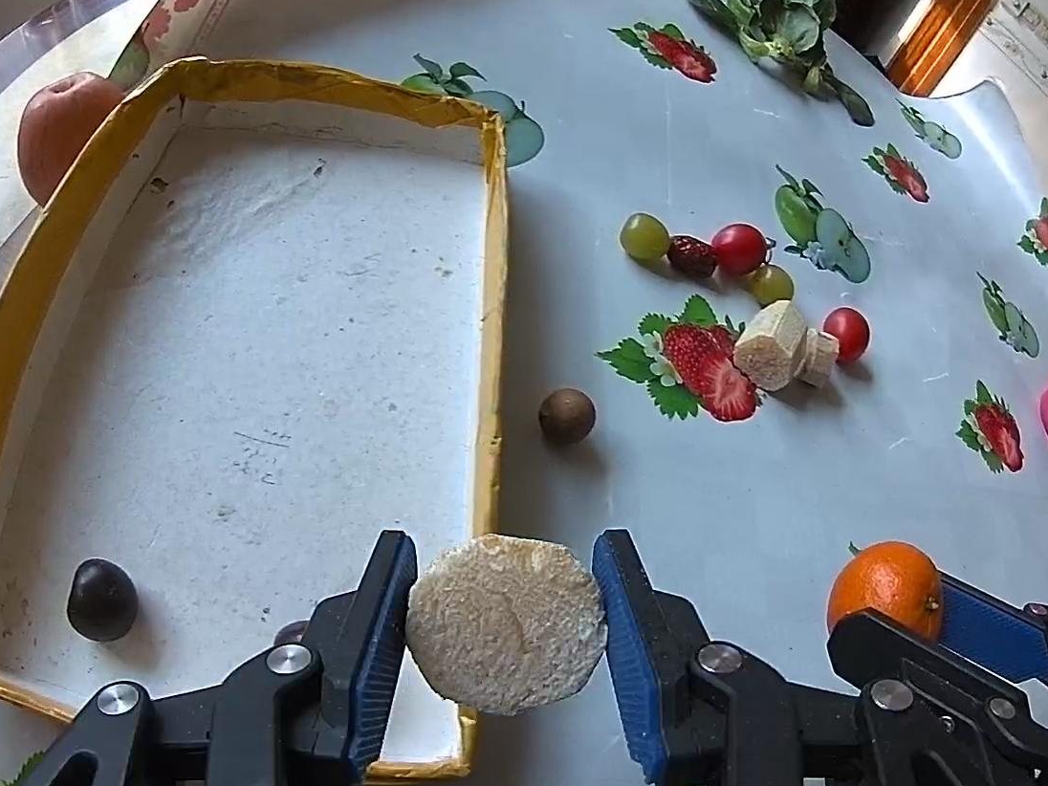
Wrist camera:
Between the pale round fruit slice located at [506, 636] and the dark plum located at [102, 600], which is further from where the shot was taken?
dark plum
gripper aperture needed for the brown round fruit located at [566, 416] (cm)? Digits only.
2.2
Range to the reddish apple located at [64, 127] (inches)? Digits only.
7.8
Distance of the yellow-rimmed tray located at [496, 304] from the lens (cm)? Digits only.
21.3
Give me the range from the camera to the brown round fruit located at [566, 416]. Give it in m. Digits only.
0.222
